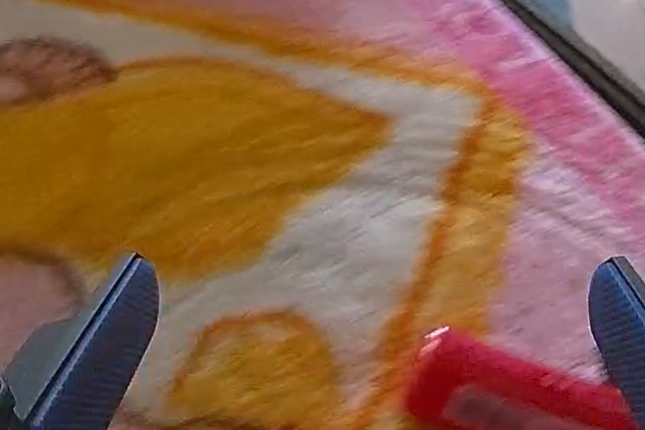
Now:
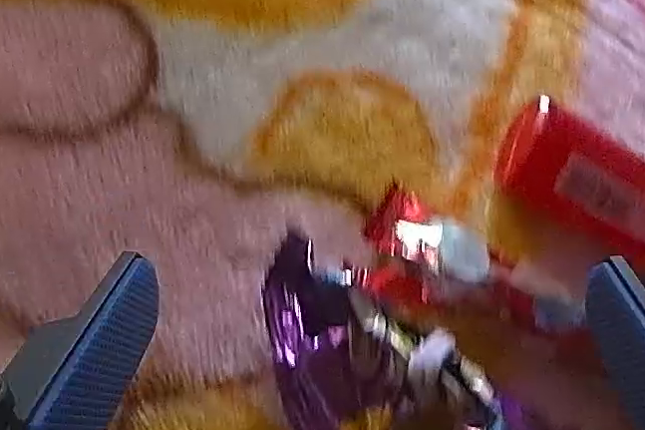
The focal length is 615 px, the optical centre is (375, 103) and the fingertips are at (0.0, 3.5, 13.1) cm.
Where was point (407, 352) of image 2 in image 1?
out of view
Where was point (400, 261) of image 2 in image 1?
out of view
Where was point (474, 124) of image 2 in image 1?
[380, 348]
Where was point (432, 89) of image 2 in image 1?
[340, 319]
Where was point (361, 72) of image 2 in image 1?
[270, 311]
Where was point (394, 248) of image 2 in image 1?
out of view
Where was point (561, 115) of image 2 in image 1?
[454, 344]
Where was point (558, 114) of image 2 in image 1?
[450, 344]
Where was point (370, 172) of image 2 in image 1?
[274, 408]
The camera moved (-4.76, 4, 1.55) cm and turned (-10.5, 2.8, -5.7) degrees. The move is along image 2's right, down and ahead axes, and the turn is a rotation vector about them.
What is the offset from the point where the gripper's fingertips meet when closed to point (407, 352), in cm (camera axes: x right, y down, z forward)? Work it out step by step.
Match in image 1: out of view, so can't triangulate
Depth ≈ 12.2 cm
Right of the camera ≈ 0.7 cm
Down from the camera ≈ 5.2 cm
From the fingertips = (right, down, depth) - fingertips = (0.7, 5.2, 12.2) - (0.0, 3.5, 13.1) = (0.7, 1.7, -0.9) cm
Between the fingers? maybe
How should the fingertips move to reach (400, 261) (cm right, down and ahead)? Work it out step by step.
Match in image 1: out of view, so can't triangulate
Depth ≈ 14.5 cm
Right of the camera = (x - centre x) * depth / focal length = (400 - 375) * 14.5 / 615 = 0.6 cm
Down from the camera = (y - centre y) * depth / focal length = (261 - 103) * 14.5 / 615 = 3.7 cm
From the fingertips = (right, down, depth) - fingertips = (0.6, 3.7, 14.5) - (0.0, 3.5, 13.1) = (0.6, 0.2, 1.4) cm
Between the fingers? maybe
